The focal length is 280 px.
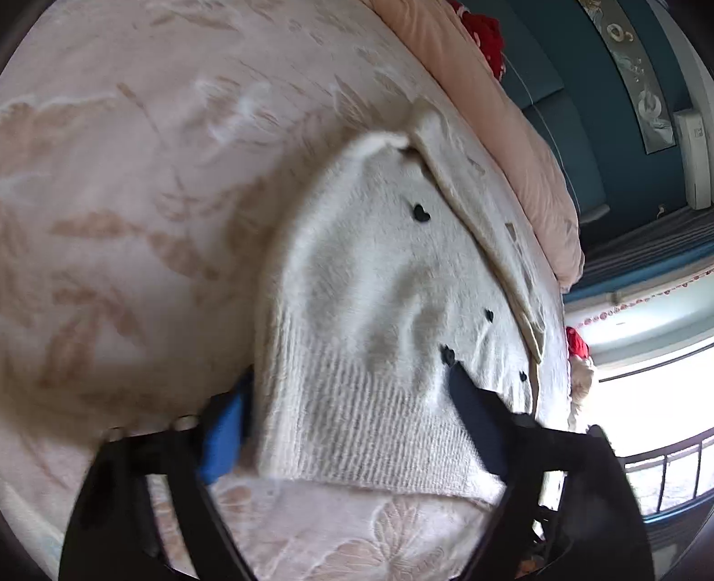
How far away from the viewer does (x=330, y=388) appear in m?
0.140

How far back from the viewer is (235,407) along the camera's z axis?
0.079 metres

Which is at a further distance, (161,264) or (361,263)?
(361,263)

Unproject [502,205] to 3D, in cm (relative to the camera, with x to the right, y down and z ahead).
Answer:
(37.6, -21.8, 62.6)

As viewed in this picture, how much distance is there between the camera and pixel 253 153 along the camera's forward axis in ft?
0.468

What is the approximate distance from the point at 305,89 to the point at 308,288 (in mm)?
181

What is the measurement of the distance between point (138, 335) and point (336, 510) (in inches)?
5.35

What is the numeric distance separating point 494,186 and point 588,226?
1.799m

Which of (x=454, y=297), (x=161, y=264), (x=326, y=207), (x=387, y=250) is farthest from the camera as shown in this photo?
(x=454, y=297)

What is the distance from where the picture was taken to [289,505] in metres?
0.105

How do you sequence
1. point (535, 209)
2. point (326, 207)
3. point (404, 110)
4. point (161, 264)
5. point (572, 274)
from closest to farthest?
point (161, 264), point (326, 207), point (404, 110), point (535, 209), point (572, 274)

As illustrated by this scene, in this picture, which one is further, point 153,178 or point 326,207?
point 326,207

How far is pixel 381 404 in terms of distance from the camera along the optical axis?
0.524ft

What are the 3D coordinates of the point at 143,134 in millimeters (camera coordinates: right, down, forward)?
(-107, -78, 92)

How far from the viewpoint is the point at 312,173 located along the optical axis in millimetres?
175

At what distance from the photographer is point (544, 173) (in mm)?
950

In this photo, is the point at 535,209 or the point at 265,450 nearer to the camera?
the point at 265,450

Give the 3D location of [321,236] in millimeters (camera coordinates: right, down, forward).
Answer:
(-21, -32, 162)

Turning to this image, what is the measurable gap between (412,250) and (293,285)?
0.129 meters

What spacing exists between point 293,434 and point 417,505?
136 millimetres

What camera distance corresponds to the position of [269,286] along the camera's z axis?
0.126 metres

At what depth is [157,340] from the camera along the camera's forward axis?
0.287ft

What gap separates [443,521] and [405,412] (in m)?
0.134
